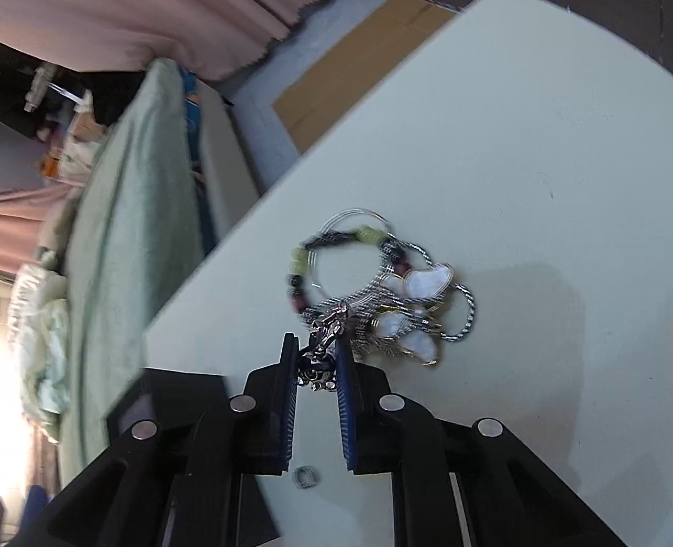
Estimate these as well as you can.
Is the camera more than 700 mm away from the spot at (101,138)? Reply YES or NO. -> YES
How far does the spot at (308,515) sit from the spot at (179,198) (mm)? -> approx. 558 mm
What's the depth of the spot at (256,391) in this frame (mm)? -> approx. 88 mm
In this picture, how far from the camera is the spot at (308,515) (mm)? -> approx. 138 mm
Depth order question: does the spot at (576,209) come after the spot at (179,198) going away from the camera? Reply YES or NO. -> NO
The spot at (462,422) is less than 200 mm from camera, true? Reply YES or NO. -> YES
